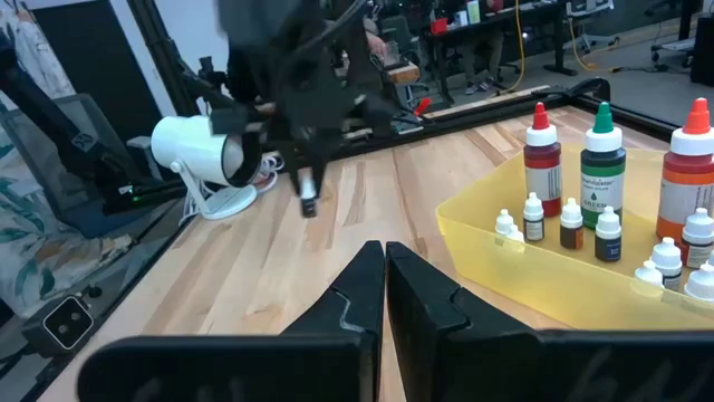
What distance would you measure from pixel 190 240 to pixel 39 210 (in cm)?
240.9

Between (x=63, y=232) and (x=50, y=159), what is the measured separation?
23.43 inches

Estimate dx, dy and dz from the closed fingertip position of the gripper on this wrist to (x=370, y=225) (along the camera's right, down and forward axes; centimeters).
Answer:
(1.0, 1.5, 36.6)

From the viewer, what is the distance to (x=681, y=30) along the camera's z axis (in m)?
3.597

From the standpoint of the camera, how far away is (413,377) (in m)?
0.077

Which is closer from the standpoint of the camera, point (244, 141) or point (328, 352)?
point (328, 352)

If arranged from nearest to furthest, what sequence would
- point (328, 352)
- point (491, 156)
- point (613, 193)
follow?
point (328, 352) → point (613, 193) → point (491, 156)

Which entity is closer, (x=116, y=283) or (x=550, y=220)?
(x=550, y=220)

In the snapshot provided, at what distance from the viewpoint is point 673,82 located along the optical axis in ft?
9.895

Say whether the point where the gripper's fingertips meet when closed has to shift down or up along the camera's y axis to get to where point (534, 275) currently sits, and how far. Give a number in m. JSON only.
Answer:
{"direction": "down", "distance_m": 0.037}

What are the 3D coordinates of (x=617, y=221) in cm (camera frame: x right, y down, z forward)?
(21.5, 1.8, 29.5)

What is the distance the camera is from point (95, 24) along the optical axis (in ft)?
8.496

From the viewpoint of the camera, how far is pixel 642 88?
3.071 meters

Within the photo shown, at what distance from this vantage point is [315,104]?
12.64 inches

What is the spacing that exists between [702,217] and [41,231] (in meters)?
2.994

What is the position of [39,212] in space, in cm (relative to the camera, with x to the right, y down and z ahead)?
(-198.3, 8.4, 225.7)

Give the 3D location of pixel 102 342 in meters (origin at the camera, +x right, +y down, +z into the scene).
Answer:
(-0.274, 0.154, 0.388)

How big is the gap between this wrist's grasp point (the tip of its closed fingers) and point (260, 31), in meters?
0.232

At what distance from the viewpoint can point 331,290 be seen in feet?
0.241

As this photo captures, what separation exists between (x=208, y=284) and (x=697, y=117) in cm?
49.8

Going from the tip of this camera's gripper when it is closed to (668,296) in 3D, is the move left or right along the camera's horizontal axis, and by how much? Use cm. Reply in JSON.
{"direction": "right", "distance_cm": 16.2}

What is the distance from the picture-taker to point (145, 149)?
2.016 meters

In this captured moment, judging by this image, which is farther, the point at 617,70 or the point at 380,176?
the point at 617,70

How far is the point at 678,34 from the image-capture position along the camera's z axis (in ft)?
12.235

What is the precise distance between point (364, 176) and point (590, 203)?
0.368 m

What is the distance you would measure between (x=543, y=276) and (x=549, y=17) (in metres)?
4.953

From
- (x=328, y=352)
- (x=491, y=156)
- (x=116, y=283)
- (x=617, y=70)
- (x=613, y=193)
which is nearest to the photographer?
(x=328, y=352)
